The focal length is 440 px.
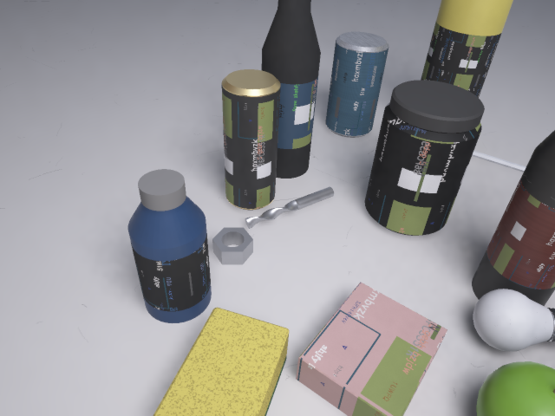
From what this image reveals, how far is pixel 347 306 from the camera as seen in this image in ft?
1.085

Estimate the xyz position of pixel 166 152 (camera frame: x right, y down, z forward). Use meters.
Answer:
(-0.135, -0.068, 0.541)

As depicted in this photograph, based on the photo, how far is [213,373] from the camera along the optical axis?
275mm

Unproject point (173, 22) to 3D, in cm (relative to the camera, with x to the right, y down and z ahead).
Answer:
(-22.2, -39.6, 93.9)

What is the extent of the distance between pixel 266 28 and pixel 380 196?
2.129ft

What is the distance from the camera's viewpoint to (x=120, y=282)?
0.377m

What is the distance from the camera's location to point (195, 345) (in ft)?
0.952

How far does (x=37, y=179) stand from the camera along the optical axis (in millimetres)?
485

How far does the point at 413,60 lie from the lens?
2.750 feet

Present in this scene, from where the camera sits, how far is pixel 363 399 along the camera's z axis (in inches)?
10.79

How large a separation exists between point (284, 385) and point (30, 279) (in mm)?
232

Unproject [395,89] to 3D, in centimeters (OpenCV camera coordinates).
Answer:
(10.7, -10.8, 39.5)

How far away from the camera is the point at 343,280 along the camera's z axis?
390 mm

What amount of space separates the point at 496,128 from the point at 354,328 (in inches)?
18.19

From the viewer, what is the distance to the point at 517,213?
1.056 ft
